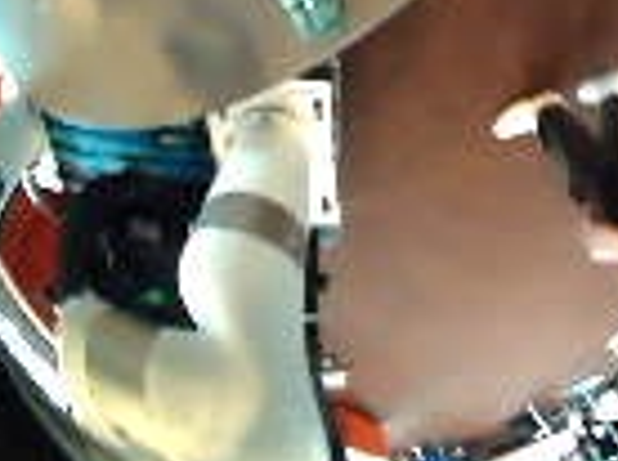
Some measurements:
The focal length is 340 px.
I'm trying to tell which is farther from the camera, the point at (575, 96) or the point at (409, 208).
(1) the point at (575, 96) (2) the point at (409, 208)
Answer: 2
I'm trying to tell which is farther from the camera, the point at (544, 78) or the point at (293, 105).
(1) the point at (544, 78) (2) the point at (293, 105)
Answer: 1
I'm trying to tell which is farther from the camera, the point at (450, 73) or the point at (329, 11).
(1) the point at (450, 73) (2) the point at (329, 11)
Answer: 1
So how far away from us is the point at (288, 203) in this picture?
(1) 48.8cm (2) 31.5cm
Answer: 2
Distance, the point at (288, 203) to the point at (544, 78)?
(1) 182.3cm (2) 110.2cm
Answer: 2
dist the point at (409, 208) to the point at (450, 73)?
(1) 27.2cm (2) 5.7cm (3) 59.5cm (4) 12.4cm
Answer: 3
